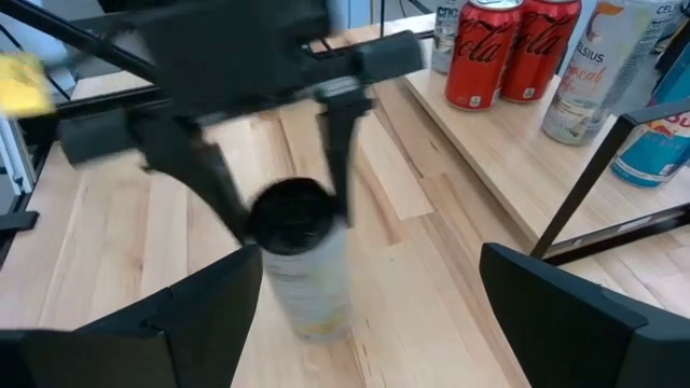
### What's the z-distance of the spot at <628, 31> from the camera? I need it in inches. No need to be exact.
12 inches

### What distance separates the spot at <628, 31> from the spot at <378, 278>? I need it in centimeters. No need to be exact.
31 centimeters

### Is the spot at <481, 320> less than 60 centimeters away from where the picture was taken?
yes

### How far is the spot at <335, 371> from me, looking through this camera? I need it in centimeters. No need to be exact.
29 centimeters

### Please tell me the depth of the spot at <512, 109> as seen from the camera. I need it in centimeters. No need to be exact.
43 centimeters

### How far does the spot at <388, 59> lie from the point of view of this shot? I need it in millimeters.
172 millimeters

